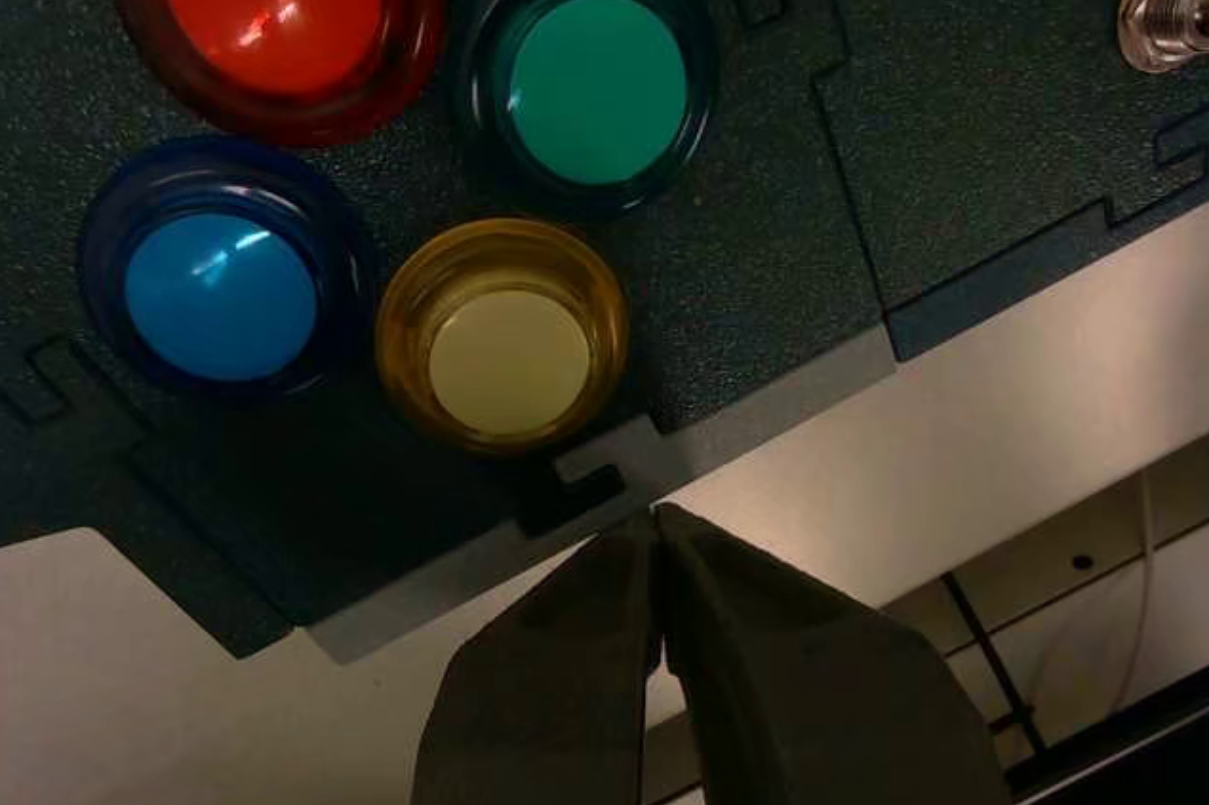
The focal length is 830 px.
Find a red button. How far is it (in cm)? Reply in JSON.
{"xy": [275, 4], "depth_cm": 8.0}
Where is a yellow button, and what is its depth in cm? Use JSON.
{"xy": [509, 356], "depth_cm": 10.2}
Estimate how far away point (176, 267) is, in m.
0.089
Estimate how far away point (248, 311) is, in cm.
9.3
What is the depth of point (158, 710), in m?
0.233
